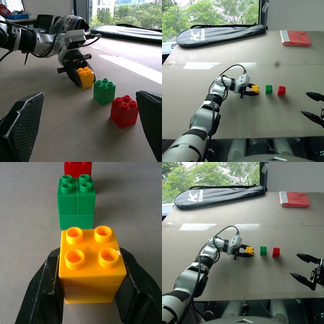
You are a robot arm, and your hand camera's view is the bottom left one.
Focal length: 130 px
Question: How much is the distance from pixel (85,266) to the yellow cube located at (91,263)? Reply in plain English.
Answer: Close to 0.004 m.

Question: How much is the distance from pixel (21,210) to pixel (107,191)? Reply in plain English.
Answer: Close to 0.115 m.

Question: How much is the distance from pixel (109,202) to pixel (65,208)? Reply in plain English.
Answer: Close to 0.069 m.

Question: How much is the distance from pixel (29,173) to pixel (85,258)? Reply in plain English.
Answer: Close to 0.217 m.

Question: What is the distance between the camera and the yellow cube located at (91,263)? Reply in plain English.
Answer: Its depth is about 0.067 m.

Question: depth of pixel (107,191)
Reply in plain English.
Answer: Roughly 0.182 m.

